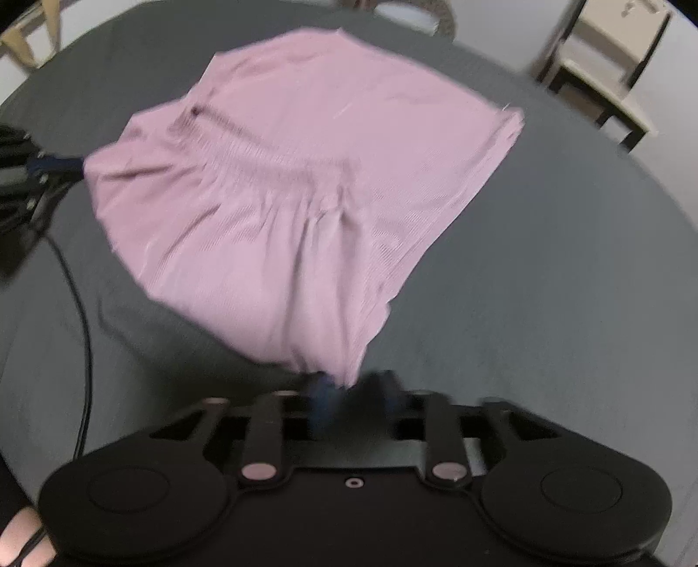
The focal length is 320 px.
The estimated distance from the garment near x=284, y=196 to the surface at x=198, y=177 is 2.3 inches.
The depth of the garment near x=284, y=196 is 7.0 inches.
In terms of distance to the camera, between the surface at x=453, y=47 and the surface at x=138, y=280 the larger belongs to the surface at x=453, y=47.
